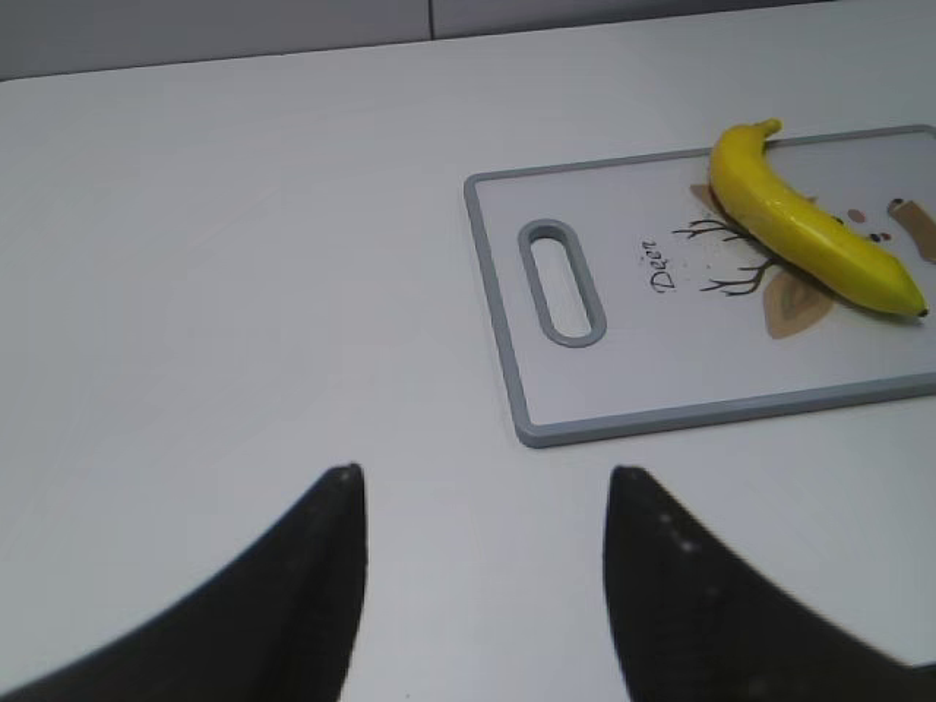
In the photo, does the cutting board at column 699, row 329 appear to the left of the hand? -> No.
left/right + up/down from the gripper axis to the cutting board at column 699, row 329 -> 0.13 m right and 0.08 m down.
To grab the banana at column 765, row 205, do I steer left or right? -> Right.
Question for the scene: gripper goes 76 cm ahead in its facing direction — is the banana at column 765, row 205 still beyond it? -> No.
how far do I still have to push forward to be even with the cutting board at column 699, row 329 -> 0.30 m.
